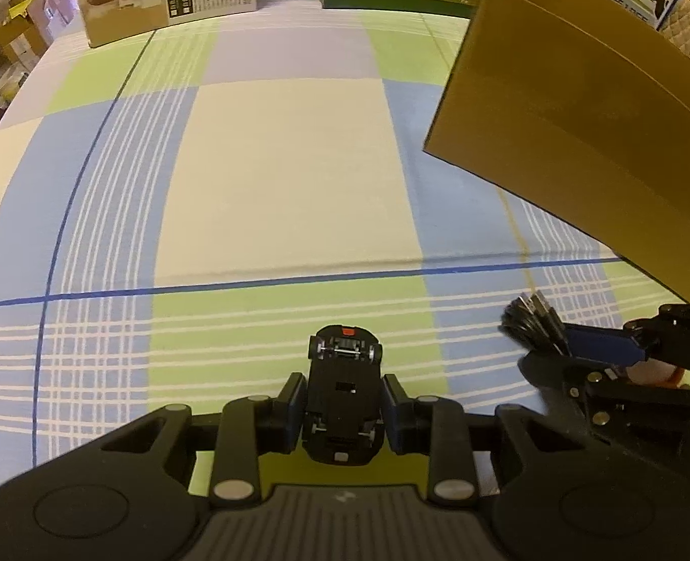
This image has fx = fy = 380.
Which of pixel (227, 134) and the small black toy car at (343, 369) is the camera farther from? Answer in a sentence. Of pixel (227, 134) and the small black toy car at (343, 369), the one sitting further away is pixel (227, 134).
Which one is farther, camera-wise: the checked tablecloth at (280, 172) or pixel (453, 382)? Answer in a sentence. Comparing pixel (453, 382) and the checked tablecloth at (280, 172), the more distant object is the checked tablecloth at (280, 172).
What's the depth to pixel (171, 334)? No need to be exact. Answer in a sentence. The scene depth at pixel (171, 334) is 0.18m.
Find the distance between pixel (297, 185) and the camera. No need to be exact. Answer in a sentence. From the viewpoint of this photo, pixel (297, 185) is 0.22m away.
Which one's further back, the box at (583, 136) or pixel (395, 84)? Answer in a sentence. Between the box at (583, 136) and pixel (395, 84), the more distant from the lens is pixel (395, 84).
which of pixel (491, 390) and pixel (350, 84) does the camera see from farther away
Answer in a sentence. As for pixel (491, 390) and pixel (350, 84), the farther away is pixel (350, 84).
